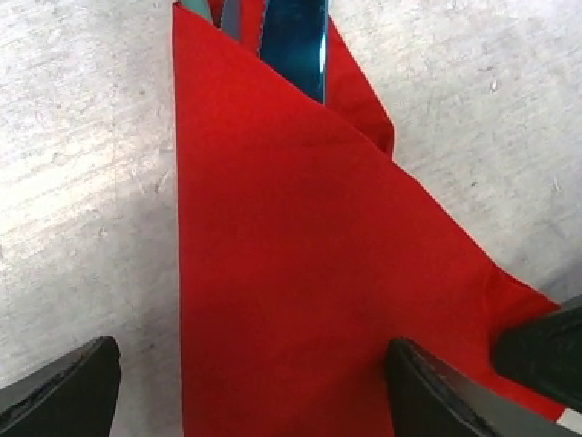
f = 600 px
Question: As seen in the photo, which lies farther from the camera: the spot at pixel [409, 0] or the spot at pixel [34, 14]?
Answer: Of the pair the spot at pixel [409, 0] and the spot at pixel [34, 14], the one farther out is the spot at pixel [409, 0].

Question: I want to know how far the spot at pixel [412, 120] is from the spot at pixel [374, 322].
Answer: Measured point to point, the spot at pixel [412, 120] and the spot at pixel [374, 322] are 5.7 centimeters apart.

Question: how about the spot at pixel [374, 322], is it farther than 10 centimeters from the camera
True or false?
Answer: true

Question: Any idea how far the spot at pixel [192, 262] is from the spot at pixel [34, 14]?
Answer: Going straight from the spot at pixel [192, 262] to the spot at pixel [34, 14] covers 7.0 centimeters.

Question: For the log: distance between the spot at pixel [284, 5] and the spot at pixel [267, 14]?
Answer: From the spot at pixel [284, 5] to the spot at pixel [267, 14] it is 0.5 centimeters.

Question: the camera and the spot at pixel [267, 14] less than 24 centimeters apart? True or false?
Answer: true

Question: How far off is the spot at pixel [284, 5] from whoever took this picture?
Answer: In camera coordinates, the spot at pixel [284, 5] has a depth of 16.0 centimeters.

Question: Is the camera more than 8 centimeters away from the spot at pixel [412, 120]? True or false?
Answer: true

